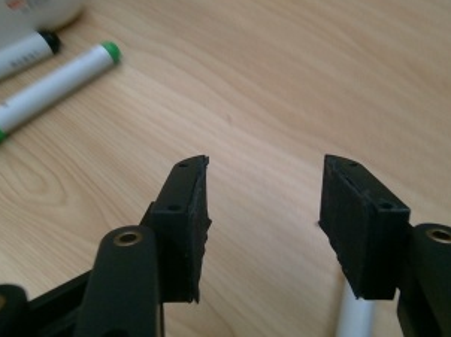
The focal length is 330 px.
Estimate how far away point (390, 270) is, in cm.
7.3
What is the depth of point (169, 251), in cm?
7.2
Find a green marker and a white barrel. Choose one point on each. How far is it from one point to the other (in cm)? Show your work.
Green marker: pixel (12, 117), depth ≈ 18.6 cm
White barrel: pixel (354, 315), depth ≈ 16.3 cm
Offset across the image ≈ 21.6 cm
Depth offset = 18.6 − 16.3 = 2.3 cm
Total distance = √(offset across the image² + depth offset²) = √(21.6² + 2.3²) = 21.7 cm
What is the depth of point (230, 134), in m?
0.208
